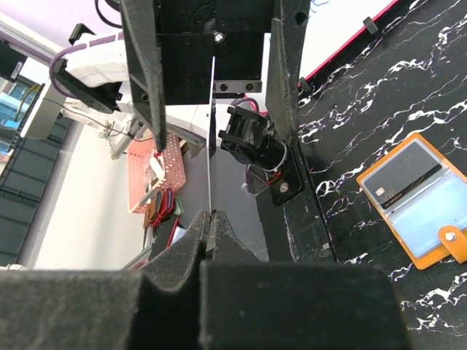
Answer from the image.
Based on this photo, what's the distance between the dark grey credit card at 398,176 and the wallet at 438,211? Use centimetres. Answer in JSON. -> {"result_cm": 7.0}
